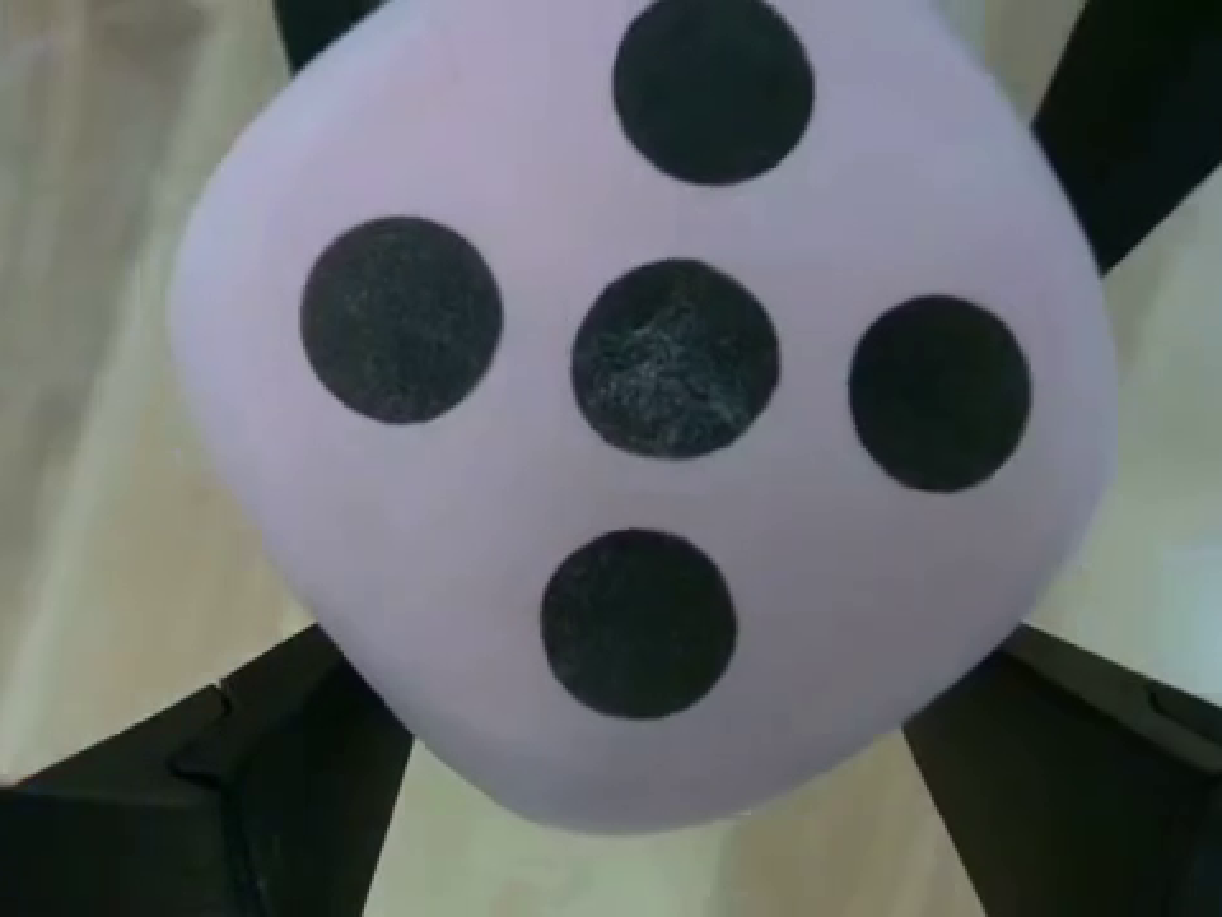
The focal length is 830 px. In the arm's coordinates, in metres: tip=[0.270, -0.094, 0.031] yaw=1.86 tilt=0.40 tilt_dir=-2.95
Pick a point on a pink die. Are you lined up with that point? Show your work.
Pink die: pixel (642, 329)
Spot straight below the gripper: (670, 609)
Gap right in the image ≈ -0.007 m
Gap up in the image ≈ 0.028 m
Image right, in the arm's axes = (cos(yaw), sin(yaw)) = (cos(1.86), sin(1.86)) = (-0.285, 0.958)
Image up, in the arm's axes = (-sin(yaw), cos(yaw)) = (-0.958, -0.285)
Move = gap right × image right + gap up × image up = -0.007 × (-0.285, 0.958) + 0.028 × (-0.958, -0.285) = (-0.025, -0.015) m
New position = tip + move = (0.270, -0.094) + (-0.025, -0.015) = (0.245, -0.109) m
Length of the move = √((-0.025)² + (-0.015)²) = 0.029 m
Lined up (within 0.02 m)? 0.029 ≥ 0.02, so no
